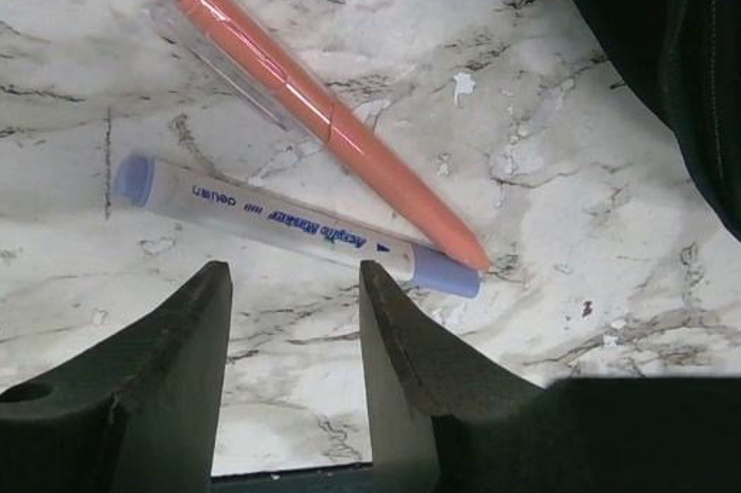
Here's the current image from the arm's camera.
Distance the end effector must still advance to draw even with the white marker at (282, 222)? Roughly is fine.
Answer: ~0.02 m
